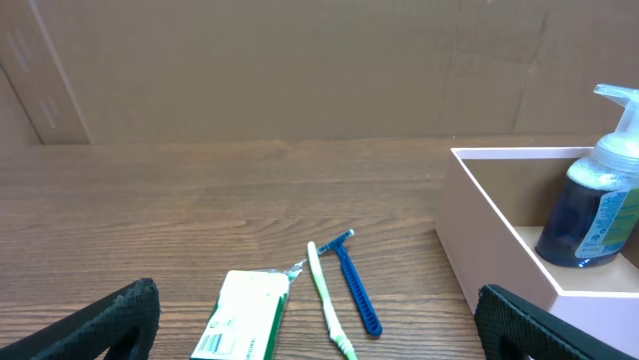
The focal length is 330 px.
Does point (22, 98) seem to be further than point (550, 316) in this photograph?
Yes

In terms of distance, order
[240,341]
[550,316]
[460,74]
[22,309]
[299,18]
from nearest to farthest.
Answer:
[550,316] → [240,341] → [22,309] → [299,18] → [460,74]

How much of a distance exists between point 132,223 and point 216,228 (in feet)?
0.36

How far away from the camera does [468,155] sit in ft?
1.07

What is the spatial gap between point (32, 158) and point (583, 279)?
81.4 cm

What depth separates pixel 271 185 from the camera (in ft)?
1.55

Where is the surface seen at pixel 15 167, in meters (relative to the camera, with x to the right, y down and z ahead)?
(-0.511, -0.023, 0.538)

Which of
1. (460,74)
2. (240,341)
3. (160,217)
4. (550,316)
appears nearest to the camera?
(550,316)

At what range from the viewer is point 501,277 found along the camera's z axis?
23.1 cm

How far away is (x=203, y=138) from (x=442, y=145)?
443 mm

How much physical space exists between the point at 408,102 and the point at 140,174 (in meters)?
0.47

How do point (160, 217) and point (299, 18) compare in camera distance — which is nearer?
point (160, 217)

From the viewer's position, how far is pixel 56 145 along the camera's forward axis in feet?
2.01

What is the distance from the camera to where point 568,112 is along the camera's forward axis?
59.9cm

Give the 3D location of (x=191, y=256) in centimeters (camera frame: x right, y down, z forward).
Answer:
(-13.9, 8.1, 34.7)

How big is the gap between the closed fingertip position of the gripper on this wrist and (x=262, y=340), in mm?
166

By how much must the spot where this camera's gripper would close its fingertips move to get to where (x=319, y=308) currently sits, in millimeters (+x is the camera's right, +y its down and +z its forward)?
(1, 80, 194)

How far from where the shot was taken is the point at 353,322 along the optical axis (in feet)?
0.91

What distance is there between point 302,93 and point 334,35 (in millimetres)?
110

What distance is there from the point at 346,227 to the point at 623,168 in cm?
26.2

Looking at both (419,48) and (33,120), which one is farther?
(33,120)

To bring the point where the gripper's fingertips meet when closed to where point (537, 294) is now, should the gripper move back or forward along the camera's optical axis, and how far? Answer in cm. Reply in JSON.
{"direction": "forward", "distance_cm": 9.4}

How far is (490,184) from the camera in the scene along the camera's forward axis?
34.6 cm

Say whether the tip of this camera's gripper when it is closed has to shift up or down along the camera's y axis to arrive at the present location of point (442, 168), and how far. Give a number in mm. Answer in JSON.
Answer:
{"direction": "up", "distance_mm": 54}

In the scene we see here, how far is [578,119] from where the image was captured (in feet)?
1.99

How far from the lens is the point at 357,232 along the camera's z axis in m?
0.38

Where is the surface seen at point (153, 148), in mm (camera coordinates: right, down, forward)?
(-307, -60, 594)
